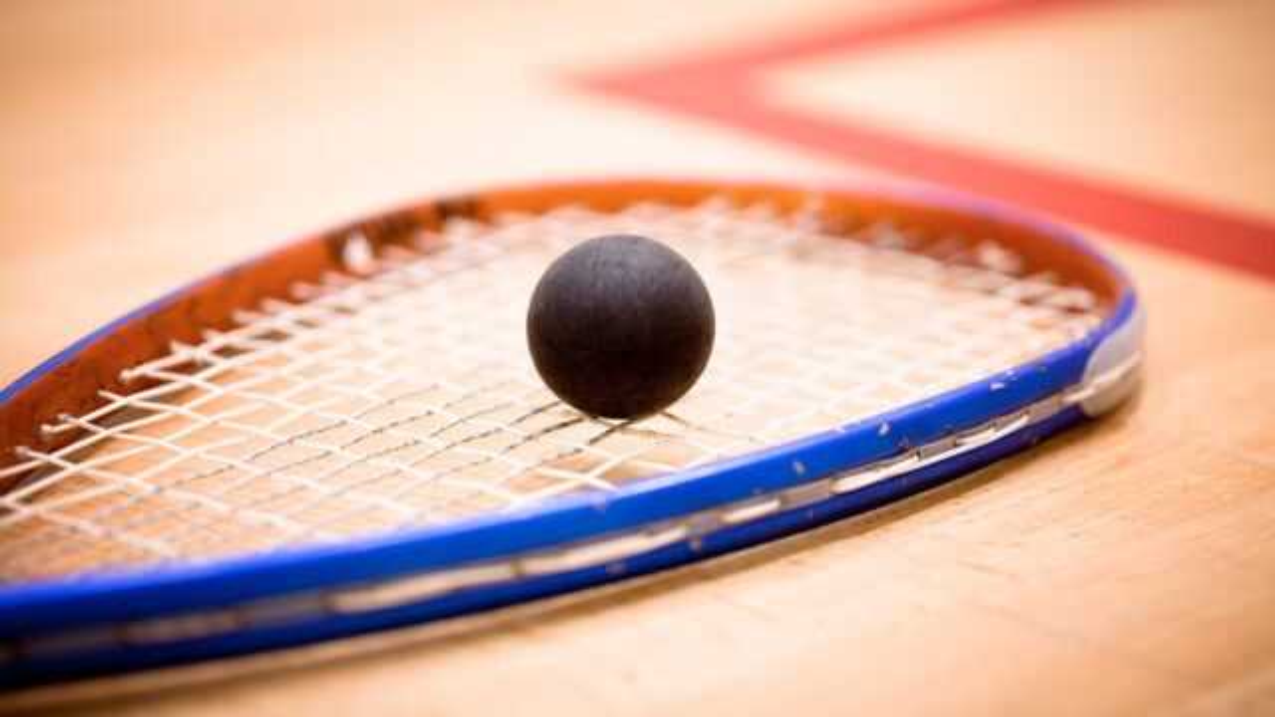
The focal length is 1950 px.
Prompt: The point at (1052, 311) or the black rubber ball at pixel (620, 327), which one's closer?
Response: black rubber ball at pixel (620, 327)

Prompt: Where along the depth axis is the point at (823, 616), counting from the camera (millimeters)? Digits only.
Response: 388

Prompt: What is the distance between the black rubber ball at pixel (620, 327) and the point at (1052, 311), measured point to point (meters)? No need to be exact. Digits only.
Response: 0.16

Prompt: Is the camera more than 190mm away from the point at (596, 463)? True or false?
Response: true

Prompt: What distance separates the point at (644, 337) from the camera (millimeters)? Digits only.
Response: 413

